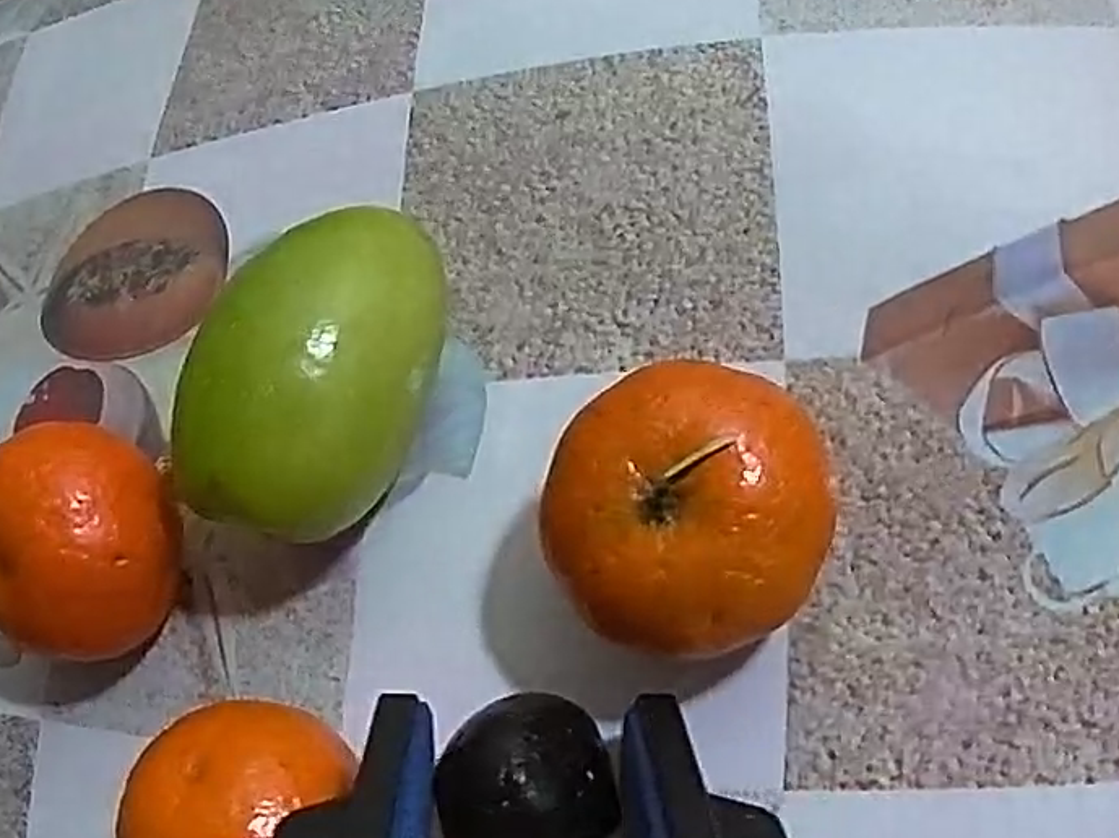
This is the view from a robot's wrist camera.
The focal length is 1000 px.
Question: Which direction, as seen by the camera, would carry the green fruit seen at column 317, row 353 away from the glossy dark fruit seen at column 523, row 785 rather than toward it: left or right?
Answer: Left.

Question: In a horizontally flipped copy of this photo, which side of the green fruit seen at column 317, row 353 would the glossy dark fruit seen at column 523, row 785 be on: right or left?
Answer: Left.

